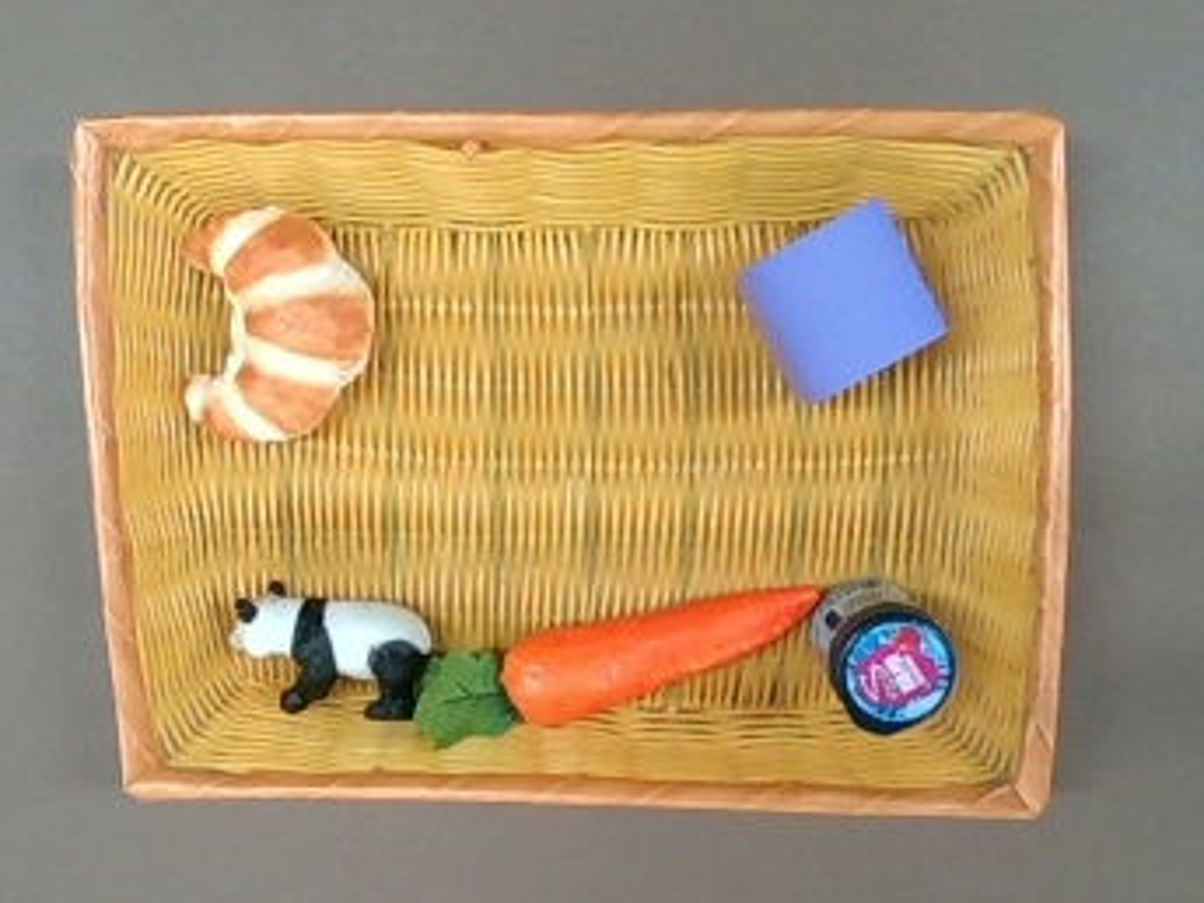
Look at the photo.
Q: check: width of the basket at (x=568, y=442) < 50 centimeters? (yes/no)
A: Yes.
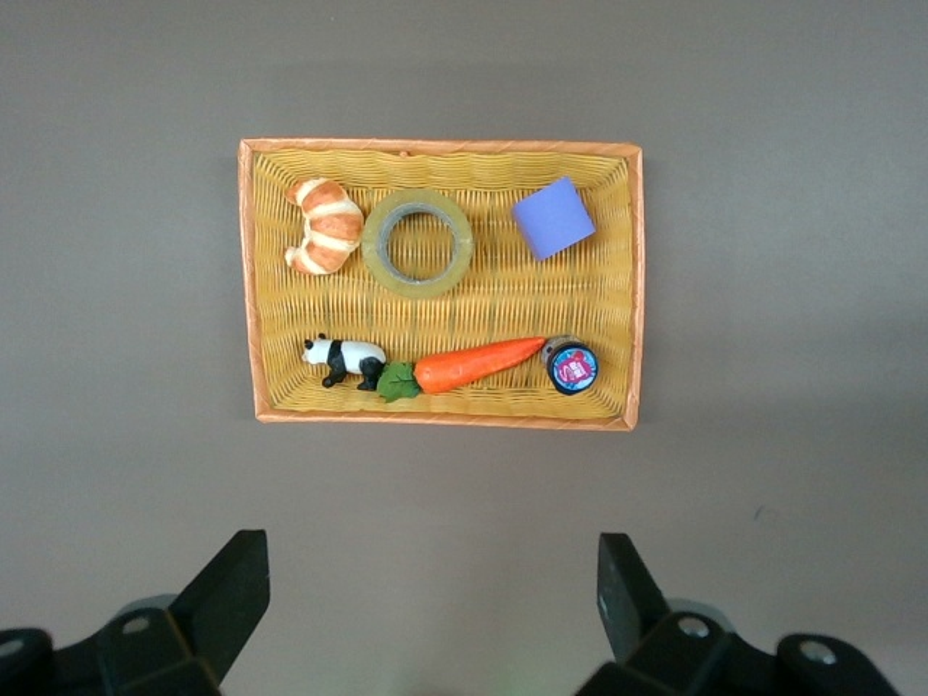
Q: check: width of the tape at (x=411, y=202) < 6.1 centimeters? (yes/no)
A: No.
